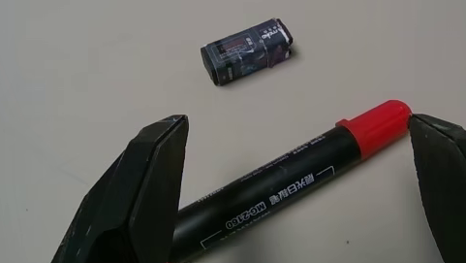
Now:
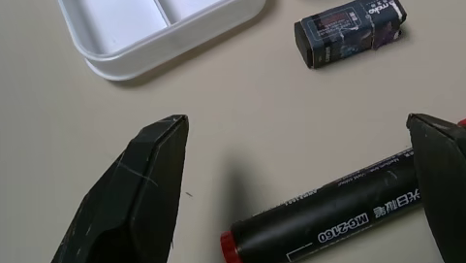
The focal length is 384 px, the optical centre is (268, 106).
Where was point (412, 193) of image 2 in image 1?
[299, 182]
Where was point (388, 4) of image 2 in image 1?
[278, 30]
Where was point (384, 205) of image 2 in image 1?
[277, 193]
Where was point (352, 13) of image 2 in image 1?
[248, 38]
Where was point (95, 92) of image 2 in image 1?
[17, 116]
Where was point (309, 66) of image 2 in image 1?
[216, 84]
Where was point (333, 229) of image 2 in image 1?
[238, 217]
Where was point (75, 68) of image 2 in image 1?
out of view
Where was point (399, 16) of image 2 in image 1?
[286, 40]
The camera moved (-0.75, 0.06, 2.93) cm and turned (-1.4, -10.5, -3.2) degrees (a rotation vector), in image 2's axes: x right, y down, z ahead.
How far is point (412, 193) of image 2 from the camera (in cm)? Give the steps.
Same point in image 1: (299, 182)
Lens distortion: small
Corrected for the turn = (299, 182) rotated by (1.4, 10.5, 3.2) degrees = (367, 178)
Parallax in x = 367 - 412 = -45 px
Pixels from centre = 367 - 268 = 99 px
Depth = (focal length · move right - pixels from centre · move ahead) / parallax = (384 · (-0.75) - 99 · 2.93) / (-45) = (-288 - 290.07) / (-45) = -578.07 / (-45) = 12.8 cm
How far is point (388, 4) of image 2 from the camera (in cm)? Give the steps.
Same point in image 1: (278, 30)
Lens distortion: small
Corrected for the turn = (278, 30) rotated by (1.4, 10.5, 3.2) degrees = (354, 21)
Parallax in x = 354 - 388 = -34 px
Pixels from centre = 354 - 268 = 86 px
Depth = (focal length · move right - pixels from centre · move ahead) / parallax = (384 · (-0.75) - 86 · 2.93) / (-34) = (-288 - 251.98) / (-34) = -539.98 / (-34) = 15.9 cm
